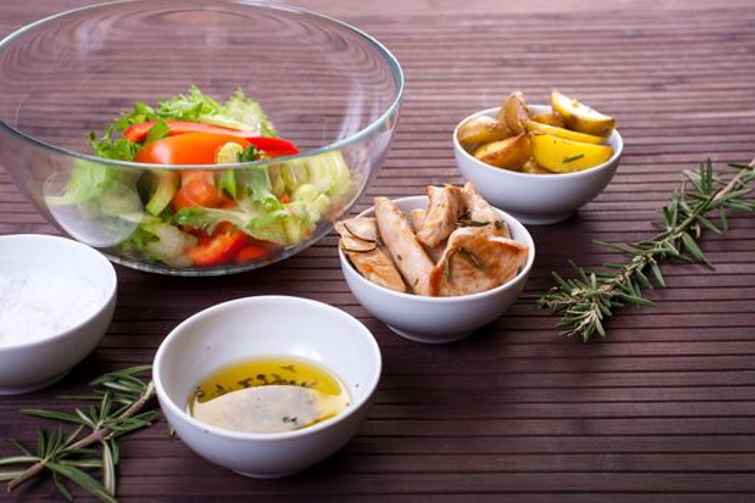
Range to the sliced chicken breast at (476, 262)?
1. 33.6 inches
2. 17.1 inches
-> 1
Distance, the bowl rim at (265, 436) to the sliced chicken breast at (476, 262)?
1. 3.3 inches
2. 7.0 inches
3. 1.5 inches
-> 2
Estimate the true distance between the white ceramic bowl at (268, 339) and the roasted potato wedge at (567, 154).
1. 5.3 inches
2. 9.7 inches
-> 2
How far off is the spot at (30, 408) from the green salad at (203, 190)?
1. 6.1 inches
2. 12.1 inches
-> 1
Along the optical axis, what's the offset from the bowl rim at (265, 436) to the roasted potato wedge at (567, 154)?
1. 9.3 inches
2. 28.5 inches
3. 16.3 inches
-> 1
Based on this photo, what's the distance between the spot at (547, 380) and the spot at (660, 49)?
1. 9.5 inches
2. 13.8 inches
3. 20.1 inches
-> 3
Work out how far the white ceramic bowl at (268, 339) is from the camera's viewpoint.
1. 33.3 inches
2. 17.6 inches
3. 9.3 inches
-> 1
